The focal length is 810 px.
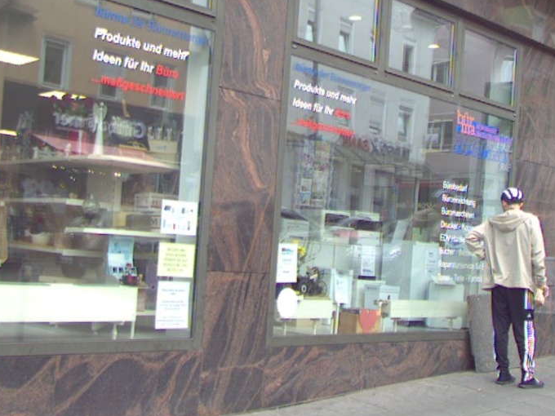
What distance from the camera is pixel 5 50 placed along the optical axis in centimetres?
966

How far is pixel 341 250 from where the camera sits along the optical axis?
814 cm

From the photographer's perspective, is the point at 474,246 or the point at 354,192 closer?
the point at 474,246

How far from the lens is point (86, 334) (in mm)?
5203

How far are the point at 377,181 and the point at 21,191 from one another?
527cm

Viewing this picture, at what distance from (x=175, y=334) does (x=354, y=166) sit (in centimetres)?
673

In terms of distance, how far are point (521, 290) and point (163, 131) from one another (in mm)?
3424

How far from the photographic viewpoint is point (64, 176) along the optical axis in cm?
656

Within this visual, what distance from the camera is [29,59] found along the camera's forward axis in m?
10.0

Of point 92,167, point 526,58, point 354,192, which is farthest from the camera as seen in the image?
point 354,192

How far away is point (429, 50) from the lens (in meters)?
8.92

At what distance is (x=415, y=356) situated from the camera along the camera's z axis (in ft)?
23.0

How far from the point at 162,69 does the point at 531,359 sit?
4180mm

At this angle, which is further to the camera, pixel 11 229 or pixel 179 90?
pixel 11 229

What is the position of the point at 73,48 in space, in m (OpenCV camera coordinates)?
(-2.47, -1.86, 9.66)

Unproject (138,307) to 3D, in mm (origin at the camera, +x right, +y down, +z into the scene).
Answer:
(-972, 668, 5543)

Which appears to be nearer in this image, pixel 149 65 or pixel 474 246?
pixel 149 65

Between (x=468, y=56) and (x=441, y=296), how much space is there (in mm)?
2626

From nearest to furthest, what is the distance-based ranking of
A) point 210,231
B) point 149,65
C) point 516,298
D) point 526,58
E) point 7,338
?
point 7,338 < point 149,65 < point 210,231 < point 516,298 < point 526,58

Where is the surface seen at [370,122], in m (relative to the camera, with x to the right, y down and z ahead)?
(1.26, -1.14, 11.42)

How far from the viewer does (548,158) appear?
872 centimetres

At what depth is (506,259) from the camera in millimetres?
7306

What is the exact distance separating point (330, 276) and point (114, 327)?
2743mm
